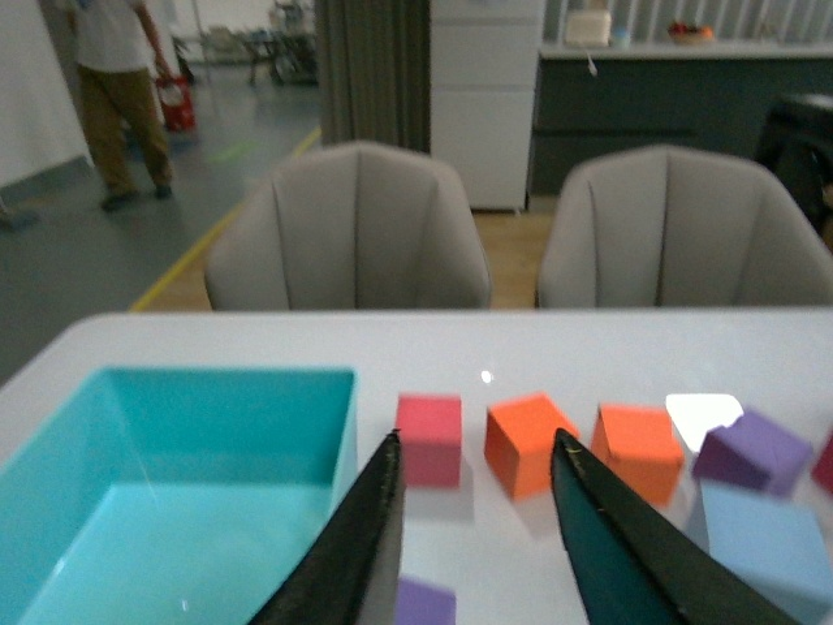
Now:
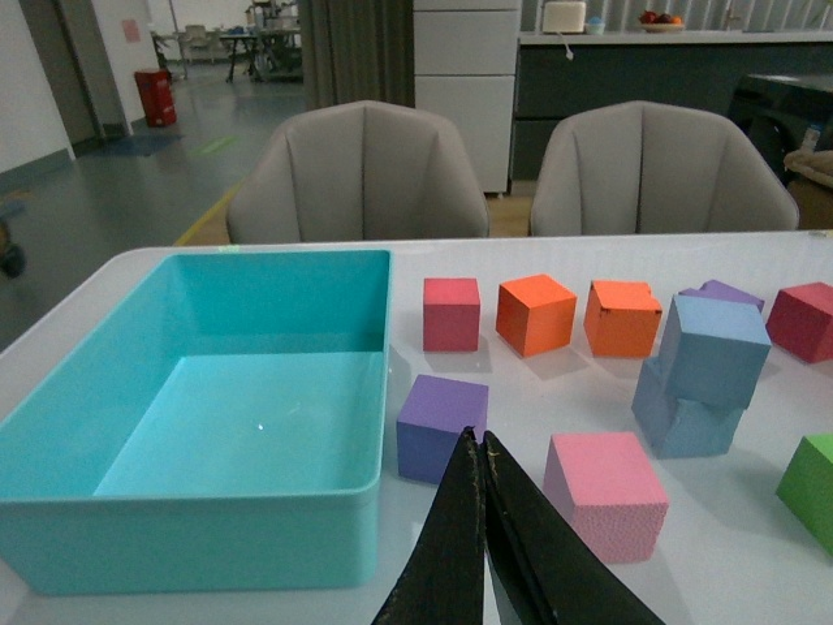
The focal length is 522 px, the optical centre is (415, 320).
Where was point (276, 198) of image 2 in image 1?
[261, 251]
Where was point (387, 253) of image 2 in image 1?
[350, 373]
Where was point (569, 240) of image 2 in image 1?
[579, 318]
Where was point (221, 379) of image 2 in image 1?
[153, 521]
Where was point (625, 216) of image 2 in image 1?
[645, 279]
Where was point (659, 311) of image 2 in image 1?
[680, 459]
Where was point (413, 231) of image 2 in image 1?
[409, 288]
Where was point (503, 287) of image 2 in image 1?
[491, 413]
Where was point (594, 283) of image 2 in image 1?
[602, 410]
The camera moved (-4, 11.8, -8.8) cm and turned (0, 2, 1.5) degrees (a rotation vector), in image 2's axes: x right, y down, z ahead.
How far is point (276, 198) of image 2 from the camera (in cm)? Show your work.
Same point in image 1: (261, 251)
Lens distortion: small
With the camera's turn undone = (261, 251) rotated by (0, -2, -1.5) degrees = (239, 255)
Parallax in y = 255 - 198 = 57 px
Pixels from centre = 255 - 320 = -65 px
Depth = (focal length * move down - pixels from centre * move ahead) / parallax = (522 * 11.8 - (-65) * (-8.8)) / 57 = (6159.6 - 572) / 57 = 5587.6 / 57 = 98.0 cm
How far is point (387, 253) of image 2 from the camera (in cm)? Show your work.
Same point in image 1: (350, 373)
Lens distortion: small
With the camera's turn undone = (350, 373) rotated by (0, -2, -1.5) degrees = (333, 375)
Parallax in y = 375 - 253 = 122 px
Pixels from centre = 375 - 320 = 55 px
Depth = (focal length * move down - pixels from centre * move ahead) / parallax = (522 * 11.8 - 55 * (-8.8)) / 122 = (6159.6 - (-484)) / 122 = 6643.6 / 122 = 54.5 cm
